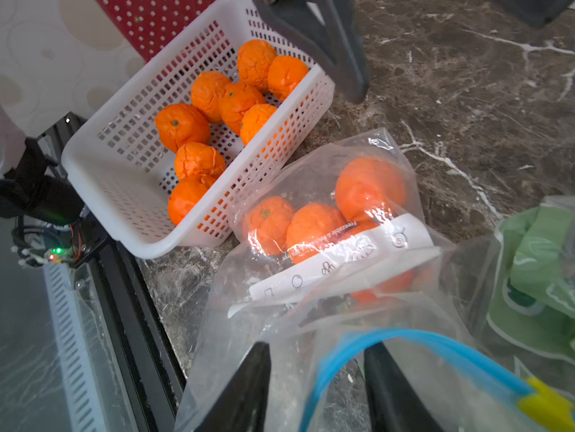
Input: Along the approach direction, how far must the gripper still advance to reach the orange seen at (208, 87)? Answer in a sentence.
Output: In the gripper's forward direction, the gap from the tips to the orange seen at (208, 87) measures 34.3 centimetres.
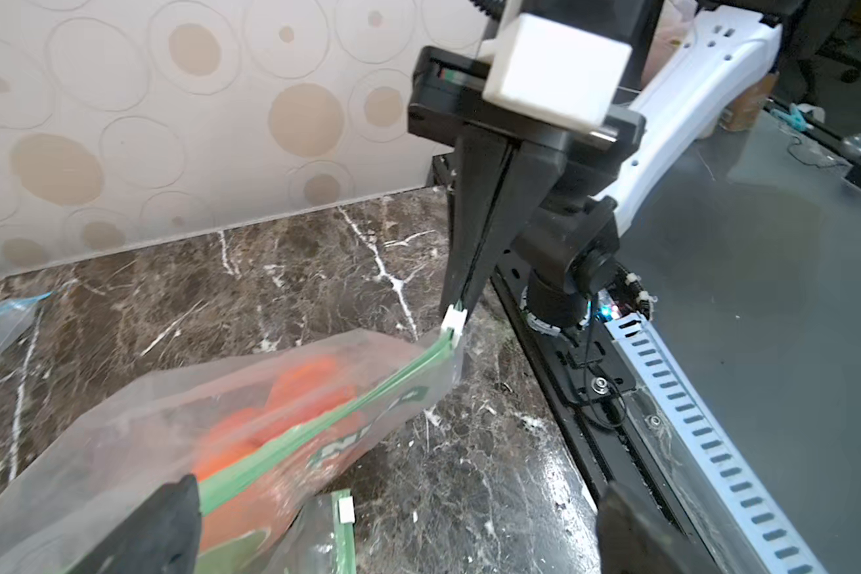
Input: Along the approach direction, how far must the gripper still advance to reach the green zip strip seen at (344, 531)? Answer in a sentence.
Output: In the gripper's forward direction, the gap from the tips to the green zip strip seen at (344, 531) measures 15.4 centimetres.
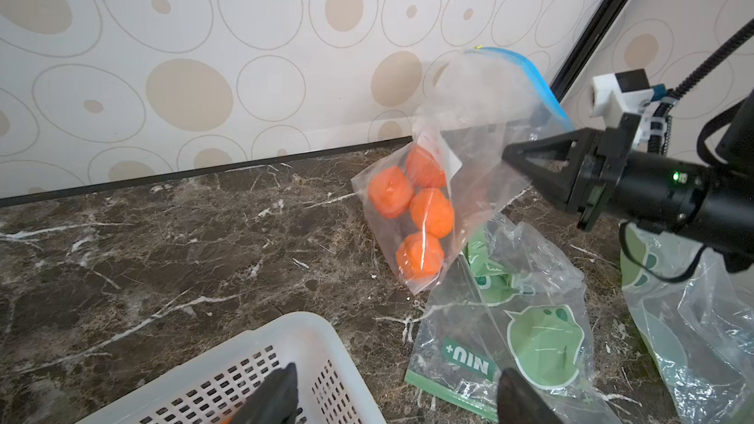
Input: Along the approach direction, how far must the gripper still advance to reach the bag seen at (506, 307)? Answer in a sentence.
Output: In the gripper's forward direction, the gap from the tips to the bag seen at (506, 307) measures 27.4 centimetres.
